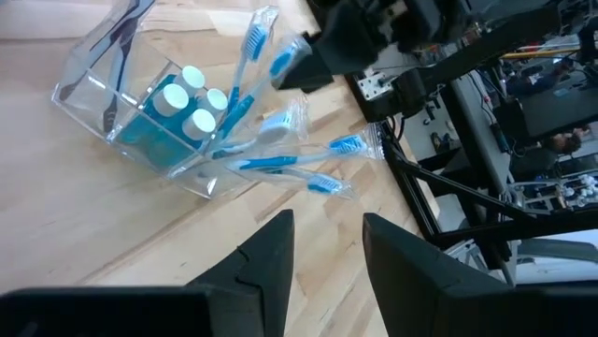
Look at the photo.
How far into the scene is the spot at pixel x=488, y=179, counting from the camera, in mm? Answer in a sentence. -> The distance from the camera to the spot at pixel x=488, y=179 is 970 millimetres.
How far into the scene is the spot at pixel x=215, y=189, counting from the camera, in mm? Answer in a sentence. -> The distance from the camera to the spot at pixel x=215, y=189 is 366 millimetres.
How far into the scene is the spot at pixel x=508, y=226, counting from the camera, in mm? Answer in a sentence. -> The distance from the camera to the spot at pixel x=508, y=226 is 645 millimetres.
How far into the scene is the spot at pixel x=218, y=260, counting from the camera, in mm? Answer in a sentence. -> The distance from the camera to the spot at pixel x=218, y=260 is 340 millimetres.
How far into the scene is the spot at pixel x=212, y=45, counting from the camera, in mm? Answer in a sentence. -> The distance from the camera to the spot at pixel x=212, y=45 is 437 millimetres.
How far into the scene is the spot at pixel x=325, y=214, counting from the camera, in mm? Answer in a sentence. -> The distance from the camera to the spot at pixel x=325, y=214 is 505 millimetres.
